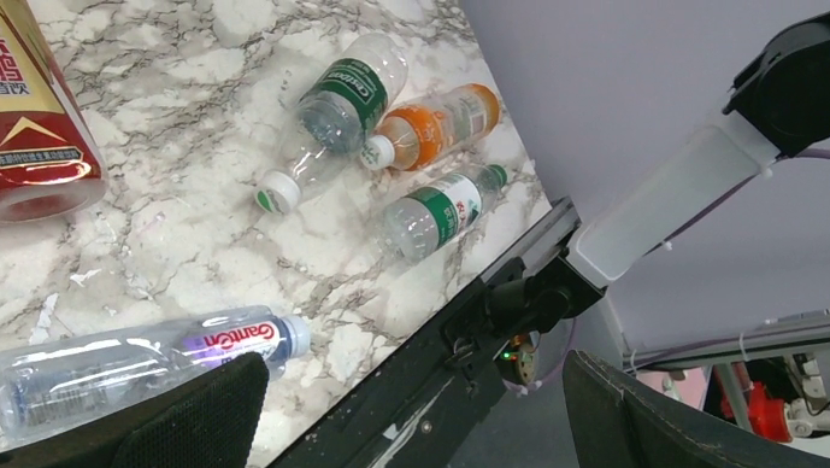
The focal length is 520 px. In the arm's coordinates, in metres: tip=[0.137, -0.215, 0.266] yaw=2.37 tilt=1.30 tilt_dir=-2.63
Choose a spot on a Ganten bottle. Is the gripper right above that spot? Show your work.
Ganten bottle: at (140, 368)
Spot straight below the gripper: (118, 416)
Offset right in the picture: about 0.000 m
Offset up in the picture: about 0.027 m
Picture right, in the arm's axes = (cos(yaw), sin(yaw)) = (cos(2.37), sin(2.37)) = (-0.717, 0.697)
Picture up, in the arm's axes = (-sin(yaw), cos(yaw)) = (-0.697, -0.717)
Move = offset right * picture right + offset up * picture up = 0.000 * (-0.717, 0.697) + 0.027 * (-0.697, -0.717) = (-0.019, -0.019) m
Target = tip + move = (0.137, -0.215) + (-0.019, -0.019) = (0.118, -0.234) m
Length of the move = sqrt((-0.019)^2 + (-0.019)^2) = 0.027 m
Lined up (within 0.02 m)? 0.027 >= 0.02, so no
